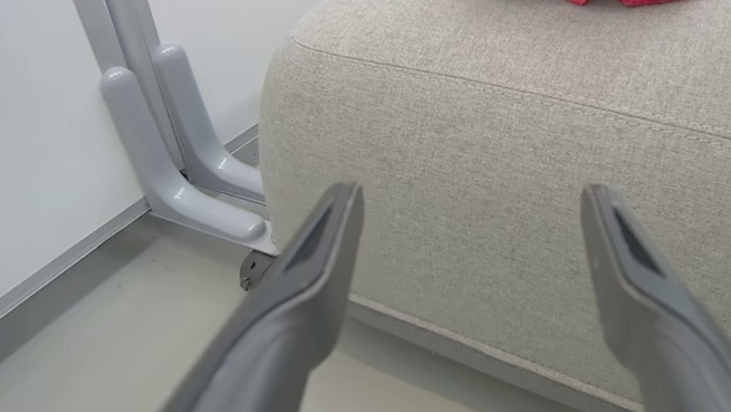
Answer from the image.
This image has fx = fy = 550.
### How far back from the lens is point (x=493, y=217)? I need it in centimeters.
33.6 cm

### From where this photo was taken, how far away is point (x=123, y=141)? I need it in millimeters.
620 mm

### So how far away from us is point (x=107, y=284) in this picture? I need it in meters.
0.661 m

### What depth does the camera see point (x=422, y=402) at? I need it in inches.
19.8 in

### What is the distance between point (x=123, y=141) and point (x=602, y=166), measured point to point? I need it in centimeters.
50.7 cm

